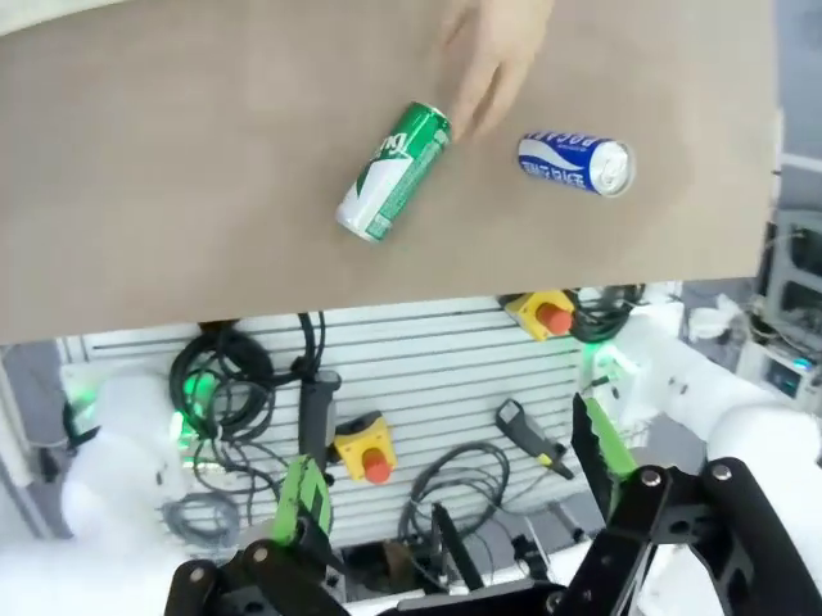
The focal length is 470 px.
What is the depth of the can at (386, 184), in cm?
42.3
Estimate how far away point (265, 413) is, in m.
0.643
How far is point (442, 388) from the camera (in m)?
0.726
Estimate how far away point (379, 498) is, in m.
0.784
